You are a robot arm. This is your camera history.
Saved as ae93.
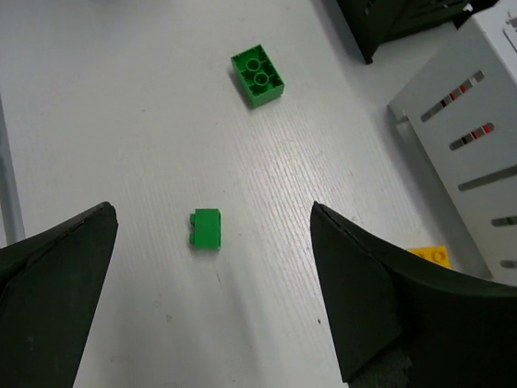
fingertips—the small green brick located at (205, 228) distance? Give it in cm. 14.4
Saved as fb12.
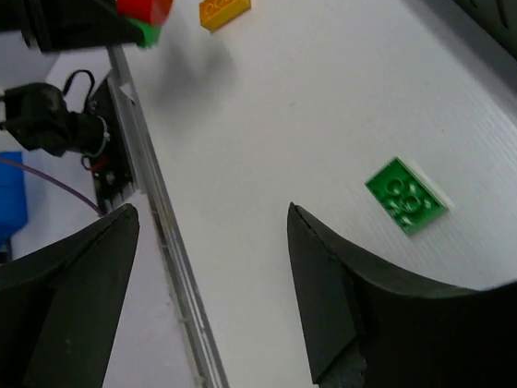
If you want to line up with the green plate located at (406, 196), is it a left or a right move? right
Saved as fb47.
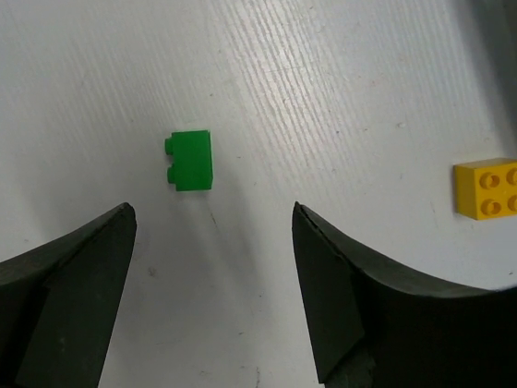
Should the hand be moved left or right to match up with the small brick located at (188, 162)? left
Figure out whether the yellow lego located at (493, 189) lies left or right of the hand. right
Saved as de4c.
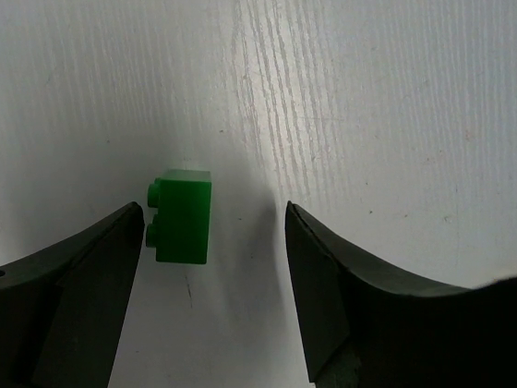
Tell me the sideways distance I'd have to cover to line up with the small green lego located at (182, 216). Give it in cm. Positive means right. -1.1
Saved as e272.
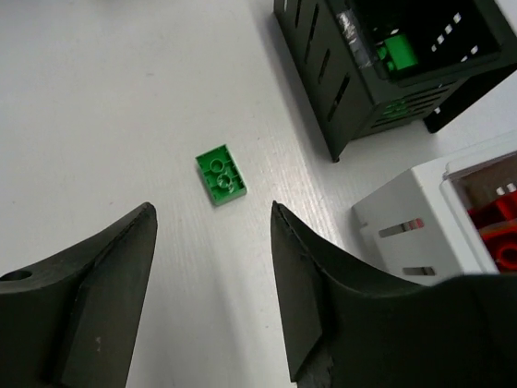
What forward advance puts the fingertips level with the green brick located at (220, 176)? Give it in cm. 12.6
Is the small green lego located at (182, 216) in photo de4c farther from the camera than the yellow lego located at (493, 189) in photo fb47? no
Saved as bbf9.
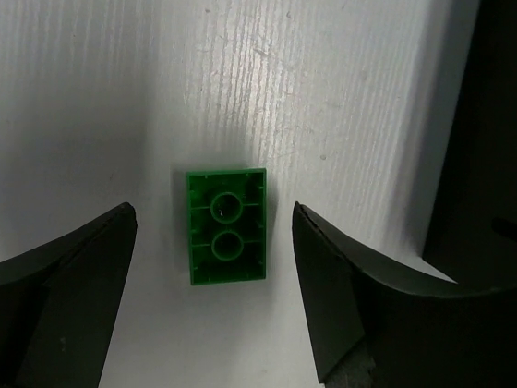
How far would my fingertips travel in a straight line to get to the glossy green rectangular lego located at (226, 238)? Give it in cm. 1.3
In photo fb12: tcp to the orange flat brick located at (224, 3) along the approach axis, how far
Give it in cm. 33.9
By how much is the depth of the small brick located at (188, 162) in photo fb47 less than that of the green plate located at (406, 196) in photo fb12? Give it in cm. 6.8
